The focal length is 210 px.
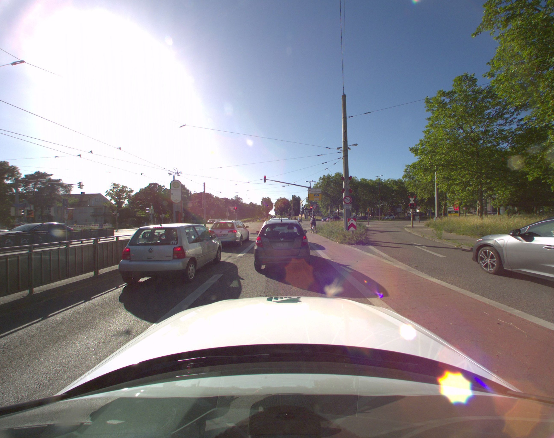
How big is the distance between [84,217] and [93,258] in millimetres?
81613

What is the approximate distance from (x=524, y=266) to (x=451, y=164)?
59.5 feet

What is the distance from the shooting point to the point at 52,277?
4.54 metres

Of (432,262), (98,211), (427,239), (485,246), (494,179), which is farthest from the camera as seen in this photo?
(98,211)

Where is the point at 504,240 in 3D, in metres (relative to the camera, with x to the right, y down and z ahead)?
(5.70, 0.56, 5.28)

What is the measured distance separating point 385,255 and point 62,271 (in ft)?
32.5

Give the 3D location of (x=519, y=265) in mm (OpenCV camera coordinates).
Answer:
(5688, 1136, 4949)

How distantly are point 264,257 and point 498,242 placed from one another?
6157 mm

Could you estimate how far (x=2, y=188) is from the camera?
183 ft

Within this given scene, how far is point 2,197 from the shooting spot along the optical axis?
57.2 metres

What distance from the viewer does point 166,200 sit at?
62635mm

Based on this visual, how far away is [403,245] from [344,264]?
253 inches

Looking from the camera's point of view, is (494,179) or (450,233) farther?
(494,179)

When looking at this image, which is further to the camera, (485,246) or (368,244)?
(368,244)

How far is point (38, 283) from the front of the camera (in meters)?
4.29

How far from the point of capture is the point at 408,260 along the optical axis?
7.41 meters

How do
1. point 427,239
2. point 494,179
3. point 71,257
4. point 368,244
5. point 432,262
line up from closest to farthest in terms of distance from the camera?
1. point 71,257
2. point 432,262
3. point 368,244
4. point 427,239
5. point 494,179

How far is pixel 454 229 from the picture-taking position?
54.7 feet

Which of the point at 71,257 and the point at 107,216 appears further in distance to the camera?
the point at 107,216

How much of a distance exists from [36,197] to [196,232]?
3322 inches

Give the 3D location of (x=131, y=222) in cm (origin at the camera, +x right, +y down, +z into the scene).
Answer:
(-4482, 133, 6213)

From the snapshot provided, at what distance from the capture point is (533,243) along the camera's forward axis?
459 cm

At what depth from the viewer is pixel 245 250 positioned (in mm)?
9981
